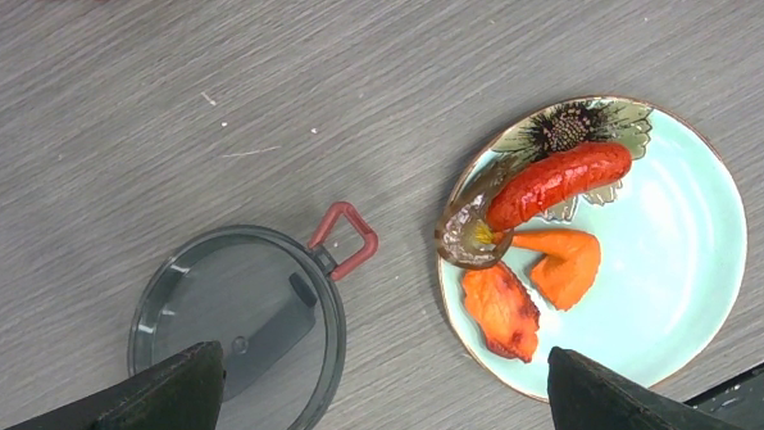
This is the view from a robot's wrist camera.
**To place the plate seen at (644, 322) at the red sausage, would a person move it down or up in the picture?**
up

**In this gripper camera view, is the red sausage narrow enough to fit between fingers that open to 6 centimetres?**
yes

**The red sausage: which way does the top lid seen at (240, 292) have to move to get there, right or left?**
right

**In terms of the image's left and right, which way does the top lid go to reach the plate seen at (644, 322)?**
right

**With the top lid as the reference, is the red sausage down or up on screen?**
up

